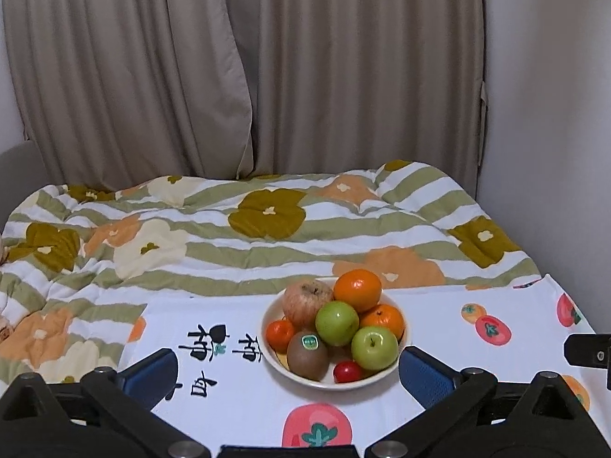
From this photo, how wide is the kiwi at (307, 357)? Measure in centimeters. 5.1
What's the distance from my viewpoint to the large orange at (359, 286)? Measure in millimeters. 418
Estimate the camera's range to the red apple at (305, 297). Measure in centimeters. 42.5
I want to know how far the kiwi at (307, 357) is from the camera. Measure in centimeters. 38.3
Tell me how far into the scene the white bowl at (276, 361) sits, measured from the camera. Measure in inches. 15.8
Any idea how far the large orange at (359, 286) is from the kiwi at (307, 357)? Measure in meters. 0.108
